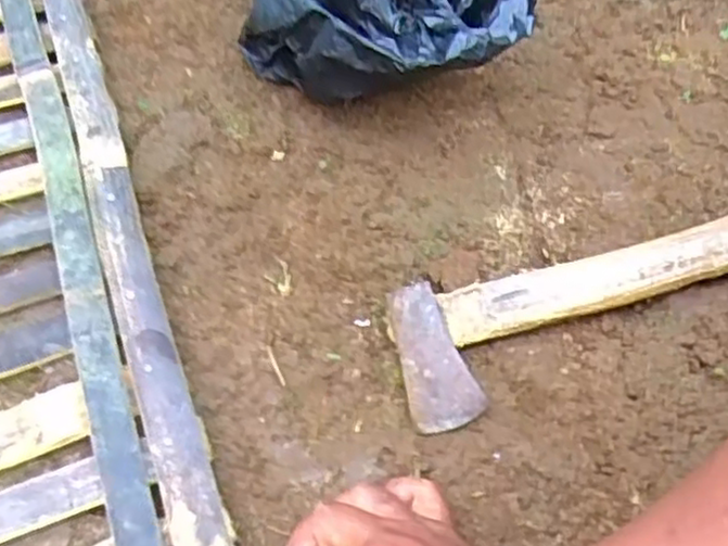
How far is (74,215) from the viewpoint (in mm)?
535

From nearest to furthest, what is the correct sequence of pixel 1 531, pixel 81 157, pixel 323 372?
pixel 1 531
pixel 323 372
pixel 81 157

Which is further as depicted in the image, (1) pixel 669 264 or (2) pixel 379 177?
(2) pixel 379 177

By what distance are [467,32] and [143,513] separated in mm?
358

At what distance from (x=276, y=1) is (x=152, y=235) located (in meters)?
0.19

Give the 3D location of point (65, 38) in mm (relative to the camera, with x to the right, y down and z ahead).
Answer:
(-230, -182, 626)

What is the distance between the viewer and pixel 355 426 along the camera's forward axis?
483 mm

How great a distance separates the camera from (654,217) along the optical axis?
0.54 m

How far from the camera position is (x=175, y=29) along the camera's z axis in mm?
659

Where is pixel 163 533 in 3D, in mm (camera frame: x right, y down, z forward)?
(-104, 135, 435)

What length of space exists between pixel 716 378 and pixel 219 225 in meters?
0.34

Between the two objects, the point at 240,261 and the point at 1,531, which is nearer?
the point at 1,531

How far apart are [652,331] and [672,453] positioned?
0.257 ft

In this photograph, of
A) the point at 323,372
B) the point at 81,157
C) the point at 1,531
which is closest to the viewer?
the point at 1,531

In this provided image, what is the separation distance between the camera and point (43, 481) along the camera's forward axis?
45.6 centimetres

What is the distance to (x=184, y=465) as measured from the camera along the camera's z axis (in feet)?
1.47

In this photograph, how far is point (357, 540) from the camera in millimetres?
407

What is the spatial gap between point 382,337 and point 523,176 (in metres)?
0.16

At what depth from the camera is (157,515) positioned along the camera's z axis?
0.45 m

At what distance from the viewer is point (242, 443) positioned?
47.8 cm

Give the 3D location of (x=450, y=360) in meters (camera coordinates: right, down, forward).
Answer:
(0.053, 0.053, 0.488)

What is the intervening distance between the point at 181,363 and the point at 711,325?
33.7cm
